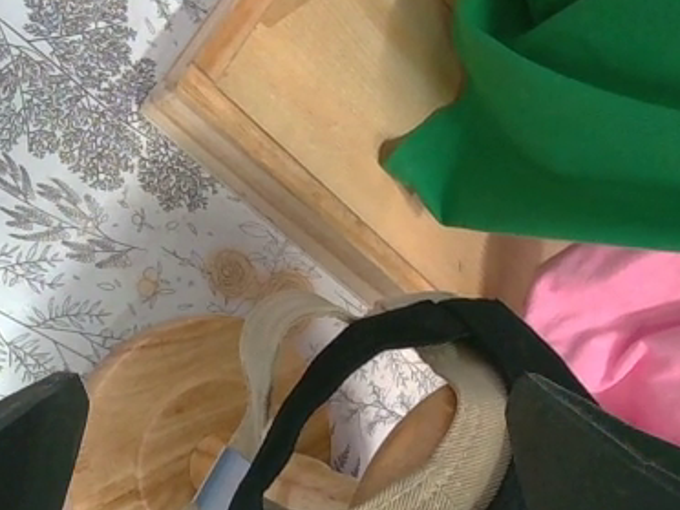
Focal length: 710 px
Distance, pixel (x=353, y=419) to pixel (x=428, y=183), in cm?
16.1 cm

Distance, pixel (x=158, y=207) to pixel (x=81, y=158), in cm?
4.7 cm

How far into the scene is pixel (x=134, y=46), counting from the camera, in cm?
38.3 cm

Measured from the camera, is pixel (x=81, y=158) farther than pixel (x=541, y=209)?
No

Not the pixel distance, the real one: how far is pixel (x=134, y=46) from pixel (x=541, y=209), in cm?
24.6 cm

